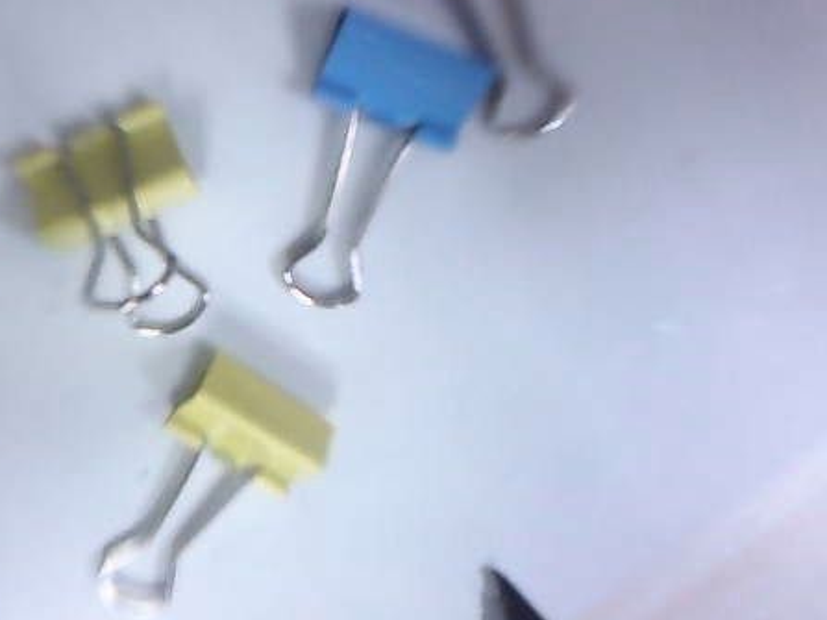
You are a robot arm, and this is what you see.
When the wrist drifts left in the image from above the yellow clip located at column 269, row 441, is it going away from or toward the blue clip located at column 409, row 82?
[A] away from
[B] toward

A

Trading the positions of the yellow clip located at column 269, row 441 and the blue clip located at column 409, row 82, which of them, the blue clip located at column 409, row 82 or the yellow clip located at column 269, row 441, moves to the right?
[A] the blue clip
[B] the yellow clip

B

